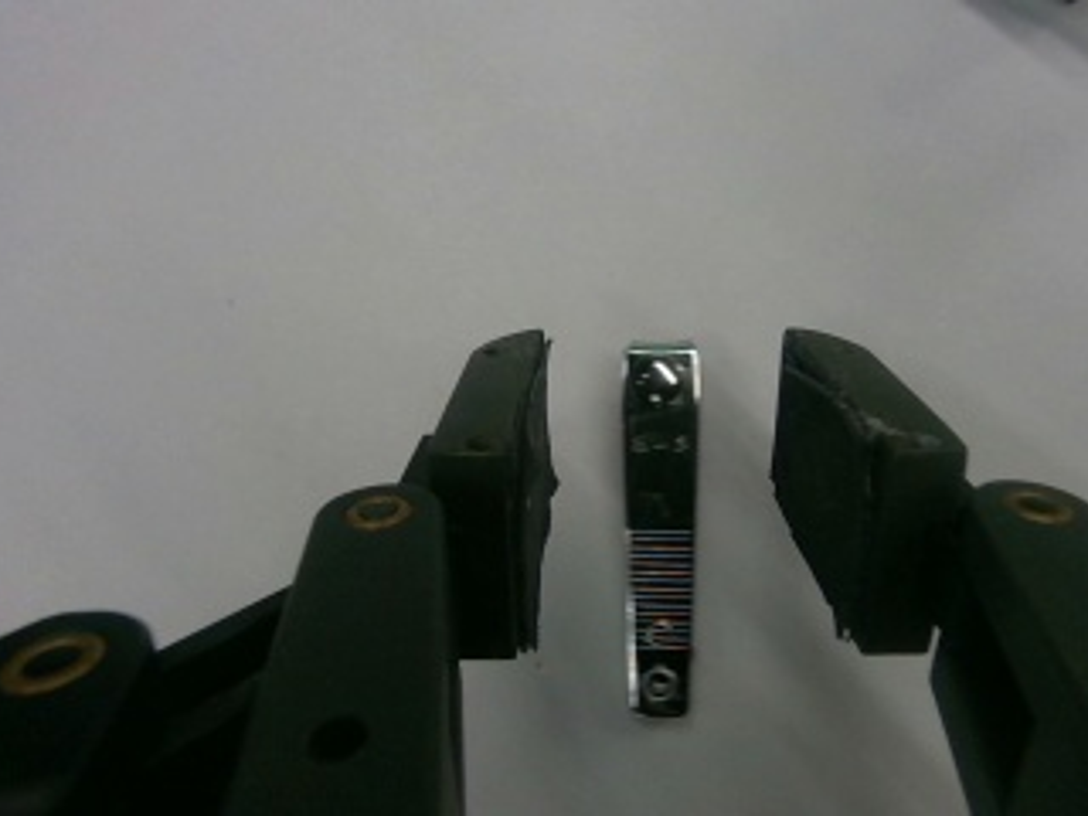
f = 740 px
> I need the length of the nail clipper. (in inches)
Roughly 2 in at its longest.
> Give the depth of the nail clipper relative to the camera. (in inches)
Depth: 5 in.
